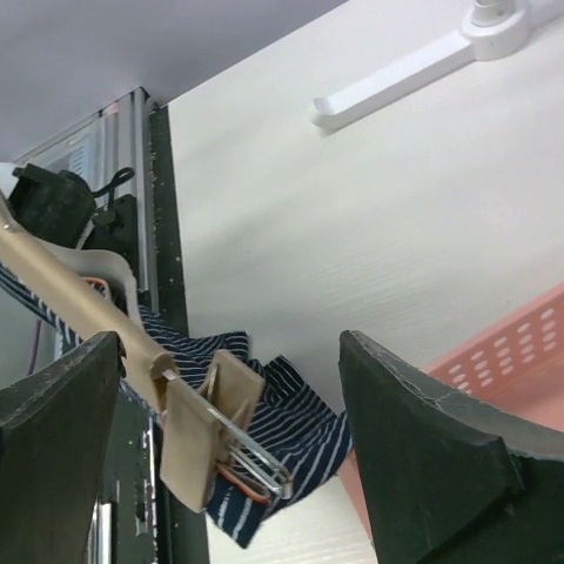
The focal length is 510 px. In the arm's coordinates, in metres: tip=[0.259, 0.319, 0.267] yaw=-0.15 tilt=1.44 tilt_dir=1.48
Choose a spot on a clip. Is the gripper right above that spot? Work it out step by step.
Clip: at (213, 427)
Going straight down, the gripper lands at: (246, 357)
Error right in the picture ~ -0.009 m
Error up in the picture ~ -0.022 m
Picture right, in the arm's axes = (cos(yaw), sin(yaw)) = (cos(-0.15), sin(-0.15)) = (0.989, -0.149)
Picture up, in the arm's axes = (-sin(yaw), cos(yaw)) = (0.149, 0.989)
Move = error right * picture right + error up * picture up = -0.009 * (0.989, -0.149) + (-0.022) * (0.149, 0.989) = (-0.012, -0.020) m
Goal = tip + move = (0.259, 0.319) + (-0.012, -0.020) = (0.247, 0.299) m
Length of the move = sqrt((-0.012)**2 + (-0.020)**2) = 0.023 m
Lined up (within 0.02 m)? 0.023 >= 0.02, so no
